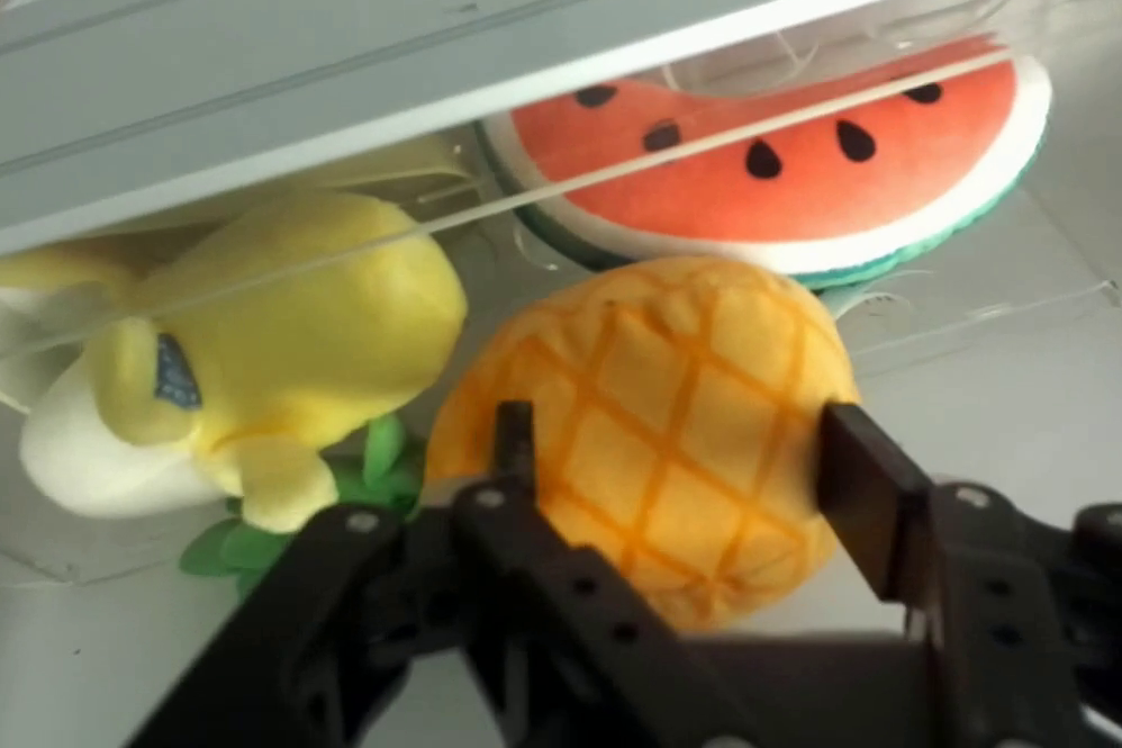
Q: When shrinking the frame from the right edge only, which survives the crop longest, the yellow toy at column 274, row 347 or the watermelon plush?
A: The yellow toy
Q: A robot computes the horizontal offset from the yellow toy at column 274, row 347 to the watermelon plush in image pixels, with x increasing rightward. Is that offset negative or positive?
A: Positive
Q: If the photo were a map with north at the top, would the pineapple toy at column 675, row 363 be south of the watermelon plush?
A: Yes
